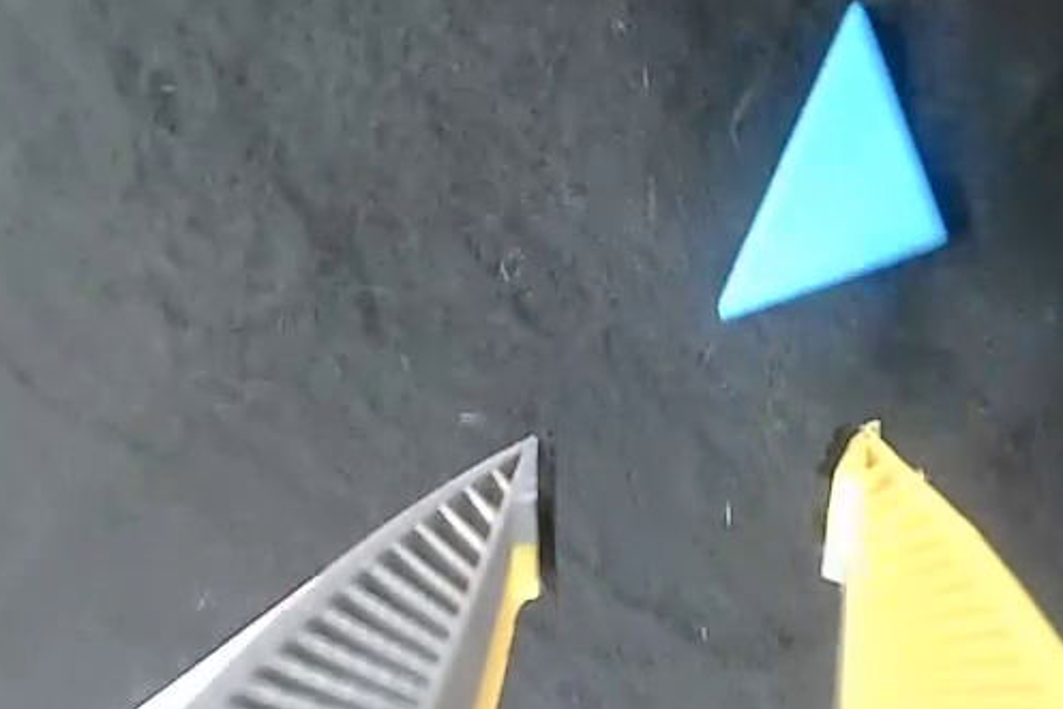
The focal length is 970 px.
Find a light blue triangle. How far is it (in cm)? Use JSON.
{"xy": [841, 176], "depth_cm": 14.7}
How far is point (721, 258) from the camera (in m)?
0.163
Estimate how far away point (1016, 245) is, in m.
0.144
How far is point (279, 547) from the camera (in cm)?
22.7
